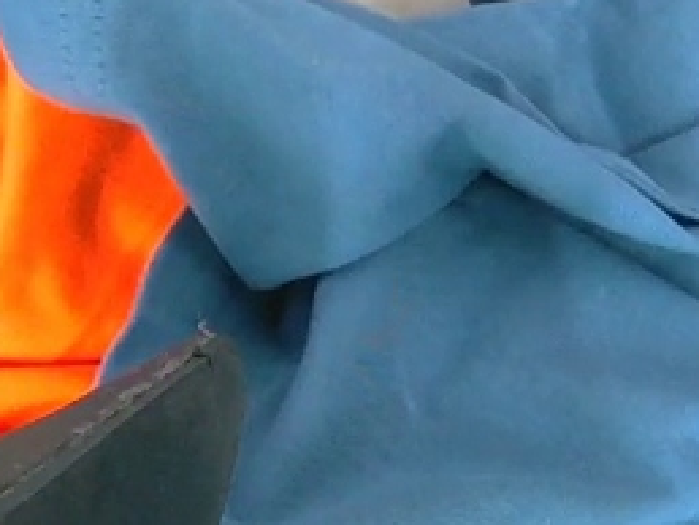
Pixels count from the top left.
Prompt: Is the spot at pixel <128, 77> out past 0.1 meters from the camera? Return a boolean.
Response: true

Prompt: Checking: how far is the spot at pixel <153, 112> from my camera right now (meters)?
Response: 0.196 meters, roughly.

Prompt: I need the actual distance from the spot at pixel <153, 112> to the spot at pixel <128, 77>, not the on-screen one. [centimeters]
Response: approx 0.7 centimeters

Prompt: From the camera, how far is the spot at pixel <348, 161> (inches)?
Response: About 8.0 inches.

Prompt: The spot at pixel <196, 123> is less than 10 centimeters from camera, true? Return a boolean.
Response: false

